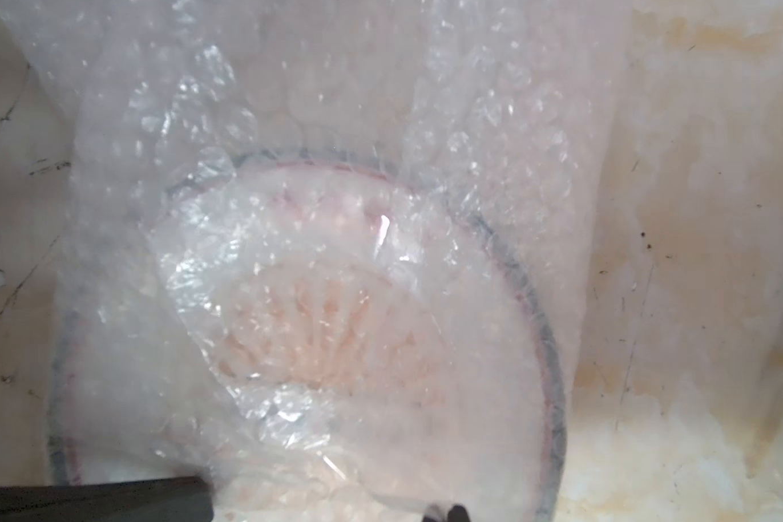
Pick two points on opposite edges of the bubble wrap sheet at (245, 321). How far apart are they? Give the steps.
Actual span ≈ 20.6 cm
Edge pixels: (60, 321), (581, 321)
Span in the image = 581 - 60 = 521 px
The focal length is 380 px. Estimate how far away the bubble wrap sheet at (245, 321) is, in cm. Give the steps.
Distance from the camera = focal length × actual span / span in the image = 380 × 20.6 / 521 = 15.0 cm
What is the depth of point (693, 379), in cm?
17.0
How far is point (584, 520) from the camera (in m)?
0.166
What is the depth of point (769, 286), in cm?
17.3
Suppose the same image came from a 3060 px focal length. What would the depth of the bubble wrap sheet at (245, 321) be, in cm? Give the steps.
Distance from the camera = focal length × actual span / span in the image = 3060 × 20.6 / 521 = 121.0 cm
